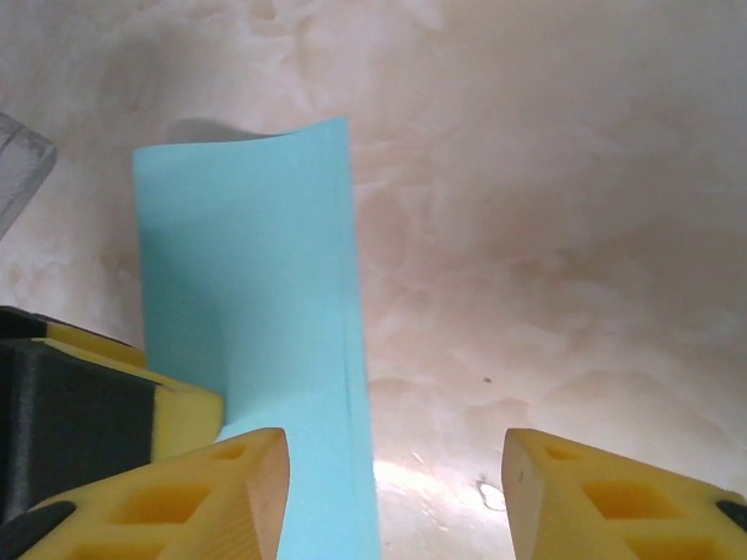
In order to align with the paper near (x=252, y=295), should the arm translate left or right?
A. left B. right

A.

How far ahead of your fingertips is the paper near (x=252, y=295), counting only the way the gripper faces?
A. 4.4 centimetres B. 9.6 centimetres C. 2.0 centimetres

B.

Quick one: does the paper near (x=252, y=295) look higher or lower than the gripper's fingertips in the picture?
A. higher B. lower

A.

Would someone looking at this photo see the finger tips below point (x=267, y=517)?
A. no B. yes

A.

